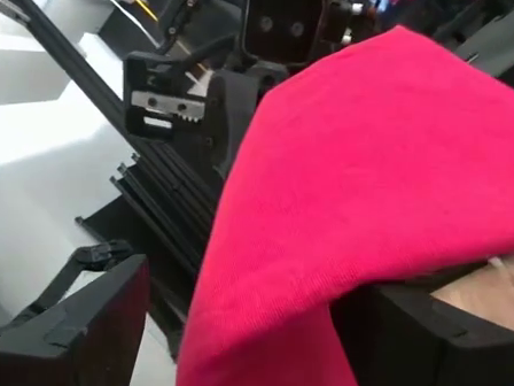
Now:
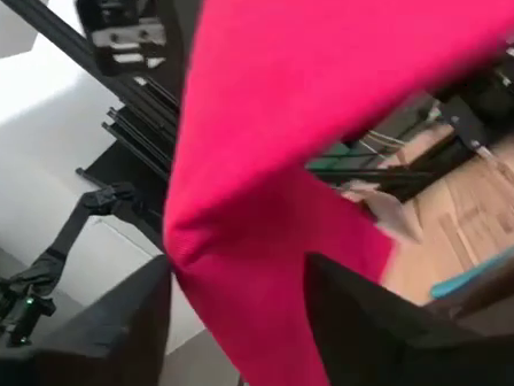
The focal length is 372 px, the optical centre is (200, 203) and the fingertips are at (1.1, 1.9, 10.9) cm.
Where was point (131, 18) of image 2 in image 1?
[174, 89]
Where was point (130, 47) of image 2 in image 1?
[163, 114]
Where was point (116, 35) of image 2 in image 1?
[155, 100]
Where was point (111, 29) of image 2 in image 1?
[152, 93]
